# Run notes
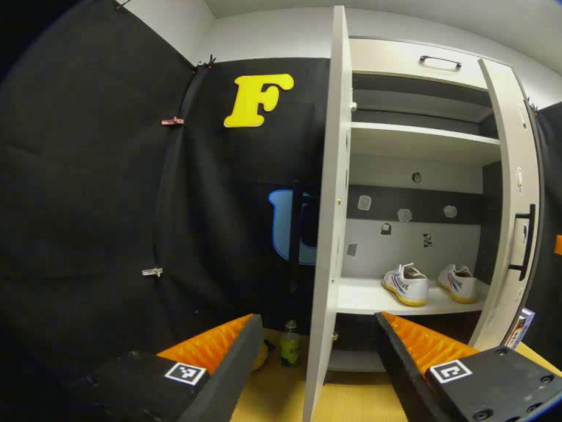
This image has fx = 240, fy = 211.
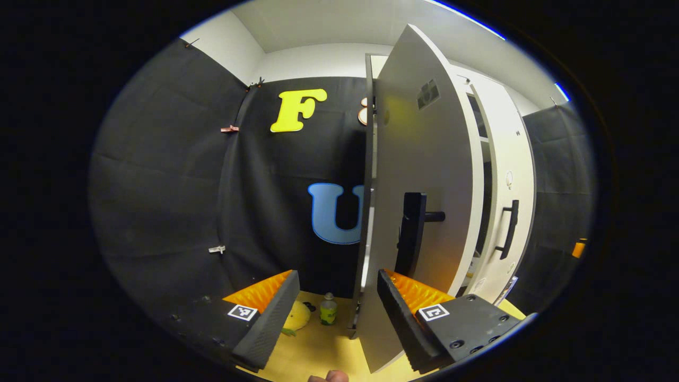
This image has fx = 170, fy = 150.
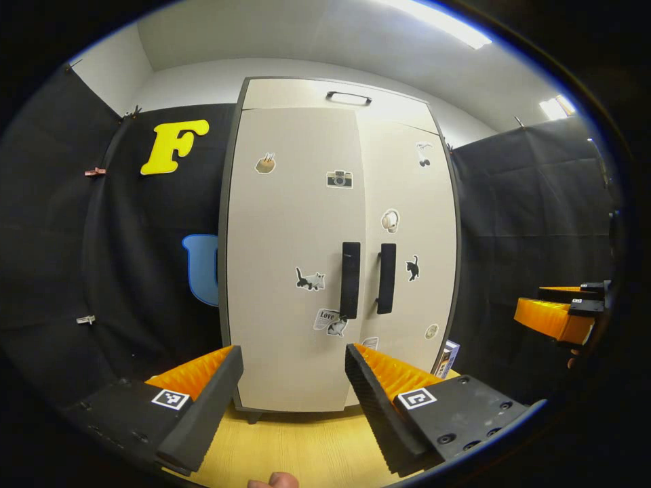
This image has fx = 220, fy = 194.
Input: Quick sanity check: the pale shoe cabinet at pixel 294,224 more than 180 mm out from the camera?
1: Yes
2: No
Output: 1
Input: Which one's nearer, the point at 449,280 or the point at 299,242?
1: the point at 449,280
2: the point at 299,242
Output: 2
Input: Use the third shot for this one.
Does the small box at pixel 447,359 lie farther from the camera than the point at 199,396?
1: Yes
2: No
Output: 1
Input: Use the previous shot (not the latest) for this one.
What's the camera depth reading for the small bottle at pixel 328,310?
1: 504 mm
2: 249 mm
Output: 1
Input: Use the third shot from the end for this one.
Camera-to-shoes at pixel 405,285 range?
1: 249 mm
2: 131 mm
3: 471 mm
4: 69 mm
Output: 3
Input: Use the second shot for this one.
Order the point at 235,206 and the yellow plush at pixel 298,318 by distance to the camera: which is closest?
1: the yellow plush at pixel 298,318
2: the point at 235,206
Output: 1
